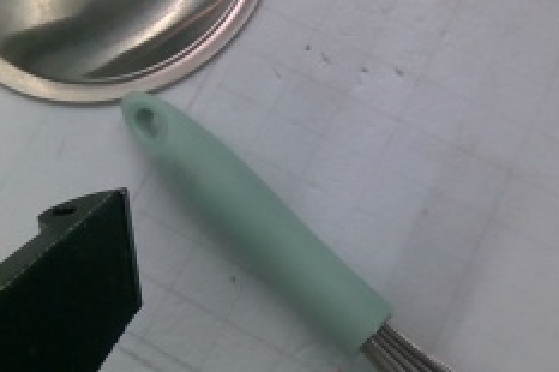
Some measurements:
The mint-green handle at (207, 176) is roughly 1.0 inches across.
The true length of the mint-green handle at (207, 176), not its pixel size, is 4.9 inches.
